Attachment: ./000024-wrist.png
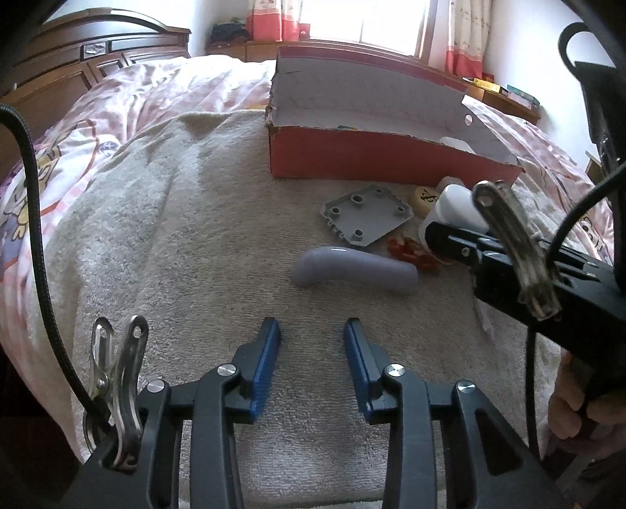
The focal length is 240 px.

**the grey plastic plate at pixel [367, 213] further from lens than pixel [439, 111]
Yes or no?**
no

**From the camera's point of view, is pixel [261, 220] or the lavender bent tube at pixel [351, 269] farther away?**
pixel [261, 220]

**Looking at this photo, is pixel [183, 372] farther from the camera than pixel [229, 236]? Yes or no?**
no

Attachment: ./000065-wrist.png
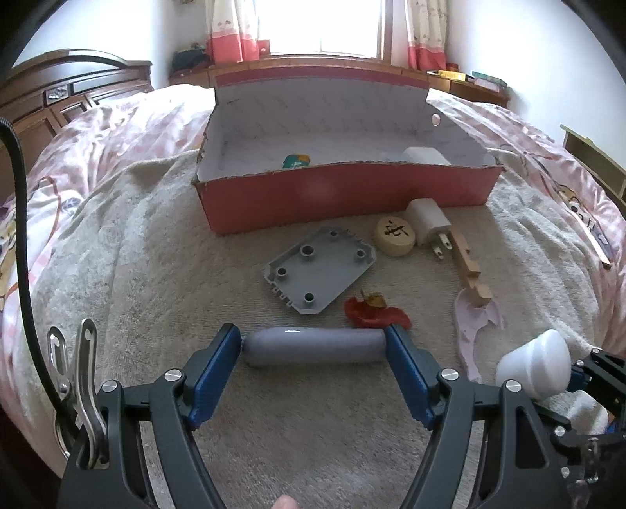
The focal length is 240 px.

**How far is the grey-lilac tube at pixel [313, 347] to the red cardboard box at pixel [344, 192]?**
approximately 106 millimetres

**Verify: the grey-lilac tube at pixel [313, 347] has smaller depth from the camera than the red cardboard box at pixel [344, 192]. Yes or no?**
yes

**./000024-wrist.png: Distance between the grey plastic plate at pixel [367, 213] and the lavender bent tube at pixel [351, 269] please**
approximately 60 millimetres

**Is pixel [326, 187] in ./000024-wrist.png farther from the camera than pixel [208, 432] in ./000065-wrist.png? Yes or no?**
yes

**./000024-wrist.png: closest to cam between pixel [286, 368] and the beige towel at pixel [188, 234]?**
pixel [286, 368]

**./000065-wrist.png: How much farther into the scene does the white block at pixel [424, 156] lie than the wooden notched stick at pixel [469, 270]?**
approximately 51 millimetres

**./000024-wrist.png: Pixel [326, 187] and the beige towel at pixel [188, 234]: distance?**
approximately 111 millimetres

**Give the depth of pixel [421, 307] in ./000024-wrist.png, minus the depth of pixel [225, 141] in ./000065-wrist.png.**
-118 millimetres

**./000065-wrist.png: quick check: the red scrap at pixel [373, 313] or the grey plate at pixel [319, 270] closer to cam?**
the red scrap

